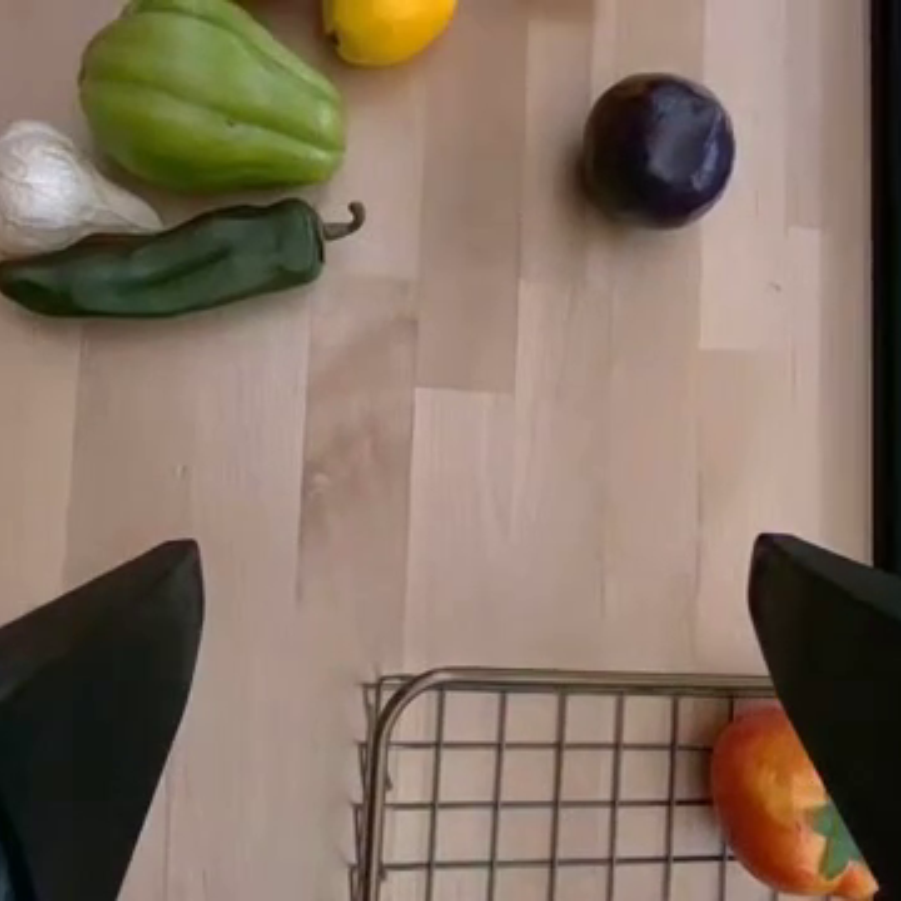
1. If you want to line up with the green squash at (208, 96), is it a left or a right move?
Left for the green squash at (208, 96).
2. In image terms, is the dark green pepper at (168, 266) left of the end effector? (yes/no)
Yes
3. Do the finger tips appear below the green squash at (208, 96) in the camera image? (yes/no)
Yes.
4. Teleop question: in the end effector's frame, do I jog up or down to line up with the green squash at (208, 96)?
You'd move up.
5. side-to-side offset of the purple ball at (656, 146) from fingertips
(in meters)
It's 0.101 meters right.
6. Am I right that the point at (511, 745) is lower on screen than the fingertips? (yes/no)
Yes.
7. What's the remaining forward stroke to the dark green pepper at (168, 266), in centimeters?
Close to 22.3 centimeters.
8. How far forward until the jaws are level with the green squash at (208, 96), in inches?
I'd say 9.2 inches.
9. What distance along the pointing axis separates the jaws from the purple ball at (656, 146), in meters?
Estimated 0.275 meters.
